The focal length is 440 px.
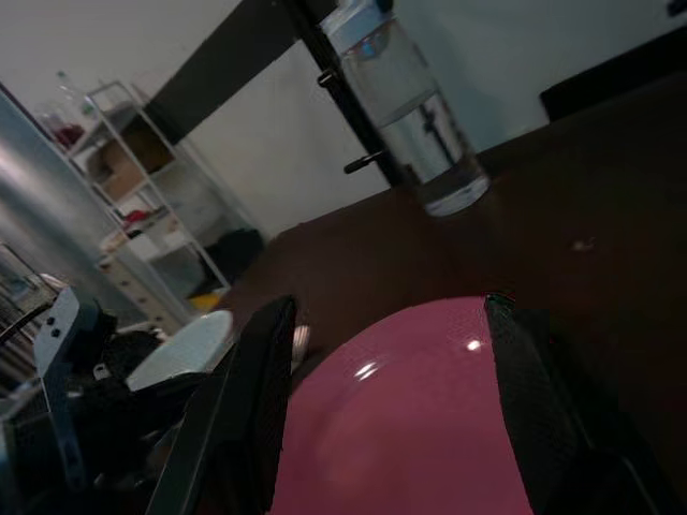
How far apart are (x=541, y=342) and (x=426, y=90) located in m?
0.357

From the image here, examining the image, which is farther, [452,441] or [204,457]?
[452,441]

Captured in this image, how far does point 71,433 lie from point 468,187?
370mm

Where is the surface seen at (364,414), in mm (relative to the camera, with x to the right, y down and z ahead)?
(12, 99, 264)

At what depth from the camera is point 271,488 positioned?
0.075 meters

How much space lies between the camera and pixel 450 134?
0.413 m

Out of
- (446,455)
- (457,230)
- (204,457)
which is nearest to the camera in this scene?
(204,457)

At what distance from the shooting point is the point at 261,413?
71 mm

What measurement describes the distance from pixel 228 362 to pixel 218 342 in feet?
1.270

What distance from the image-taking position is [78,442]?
0.777 feet

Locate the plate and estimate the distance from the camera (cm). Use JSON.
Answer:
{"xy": [419, 429], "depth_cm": 23.1}

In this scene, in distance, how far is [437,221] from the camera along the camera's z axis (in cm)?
45.3

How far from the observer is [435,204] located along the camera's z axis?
0.449 meters

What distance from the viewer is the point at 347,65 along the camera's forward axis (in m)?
0.411

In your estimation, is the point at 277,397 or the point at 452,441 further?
the point at 452,441

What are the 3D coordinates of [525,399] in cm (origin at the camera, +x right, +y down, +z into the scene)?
(3.4, 2.8, 8.2)

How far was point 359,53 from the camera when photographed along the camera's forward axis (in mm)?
393

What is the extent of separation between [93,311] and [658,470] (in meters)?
0.247
